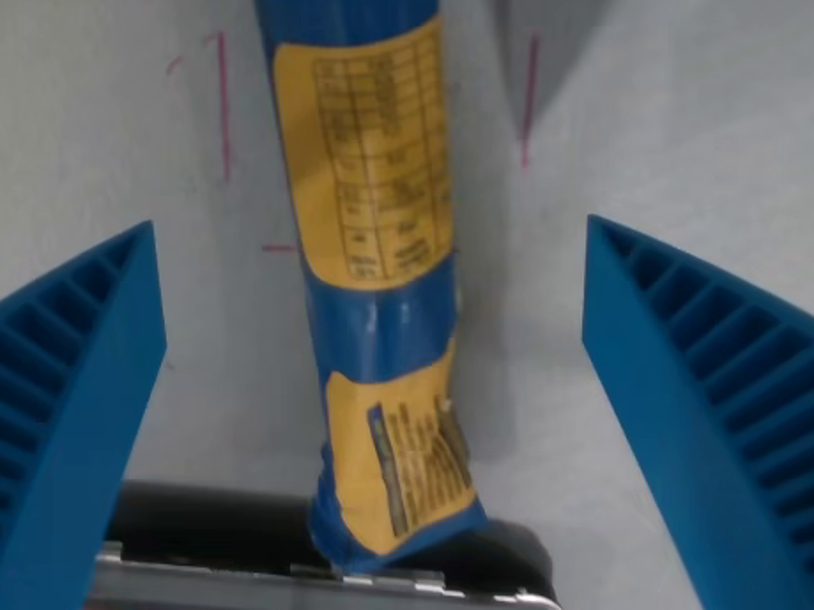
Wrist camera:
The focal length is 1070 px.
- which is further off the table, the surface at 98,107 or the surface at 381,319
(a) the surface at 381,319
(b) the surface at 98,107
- a
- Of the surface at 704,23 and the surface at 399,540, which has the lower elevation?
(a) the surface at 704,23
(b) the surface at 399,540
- a
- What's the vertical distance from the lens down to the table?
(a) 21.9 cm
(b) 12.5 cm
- a
